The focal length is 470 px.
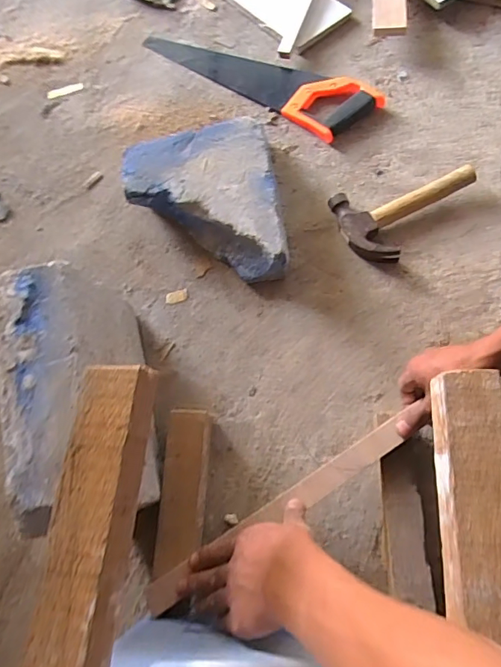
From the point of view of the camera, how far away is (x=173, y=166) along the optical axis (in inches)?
25.26

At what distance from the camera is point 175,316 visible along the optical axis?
66.1cm

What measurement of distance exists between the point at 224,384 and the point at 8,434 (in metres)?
0.254

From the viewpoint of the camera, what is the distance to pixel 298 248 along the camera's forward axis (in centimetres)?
66.4

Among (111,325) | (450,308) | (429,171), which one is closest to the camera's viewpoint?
(111,325)

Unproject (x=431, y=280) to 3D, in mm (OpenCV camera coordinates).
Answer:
(255, -75, 623)

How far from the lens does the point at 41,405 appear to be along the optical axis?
1.417 ft

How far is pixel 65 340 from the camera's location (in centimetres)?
44.7

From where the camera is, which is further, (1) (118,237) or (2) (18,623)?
(1) (118,237)

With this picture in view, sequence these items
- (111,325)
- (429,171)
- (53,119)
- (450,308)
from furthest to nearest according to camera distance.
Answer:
(53,119) > (429,171) > (450,308) > (111,325)

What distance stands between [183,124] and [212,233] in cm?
23.2

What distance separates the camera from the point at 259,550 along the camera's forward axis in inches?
16.35

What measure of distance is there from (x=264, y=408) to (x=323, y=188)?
1.102ft

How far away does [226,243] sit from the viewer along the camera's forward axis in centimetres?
64.6

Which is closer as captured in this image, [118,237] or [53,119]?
[118,237]

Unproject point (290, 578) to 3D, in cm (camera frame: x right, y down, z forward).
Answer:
(3.2, 16.9, 35.8)

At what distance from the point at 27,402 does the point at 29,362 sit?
0.111 feet

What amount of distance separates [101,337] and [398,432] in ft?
1.080

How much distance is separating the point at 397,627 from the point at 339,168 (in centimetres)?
59.9

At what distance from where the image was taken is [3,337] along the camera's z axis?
0.453 meters

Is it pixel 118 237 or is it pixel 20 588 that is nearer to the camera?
pixel 20 588

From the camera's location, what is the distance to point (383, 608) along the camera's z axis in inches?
10.86

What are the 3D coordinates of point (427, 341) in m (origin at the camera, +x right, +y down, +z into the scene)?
(0.236, 0.009, 0.600)
